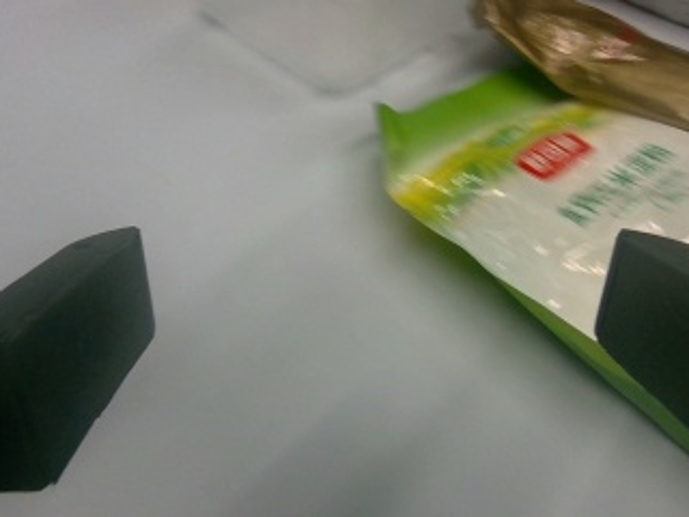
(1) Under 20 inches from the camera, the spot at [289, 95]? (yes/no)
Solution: Yes
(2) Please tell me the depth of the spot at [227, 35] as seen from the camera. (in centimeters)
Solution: It's 25.4 centimeters away.
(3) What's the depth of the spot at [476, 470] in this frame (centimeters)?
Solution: About 13.1 centimeters.
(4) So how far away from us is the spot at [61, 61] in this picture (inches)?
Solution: Somewhere near 9.1 inches.
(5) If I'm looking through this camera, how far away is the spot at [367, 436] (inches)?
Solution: The camera is 5.3 inches from the spot at [367, 436].
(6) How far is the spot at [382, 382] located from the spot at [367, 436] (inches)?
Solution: Around 0.7 inches, point to point.
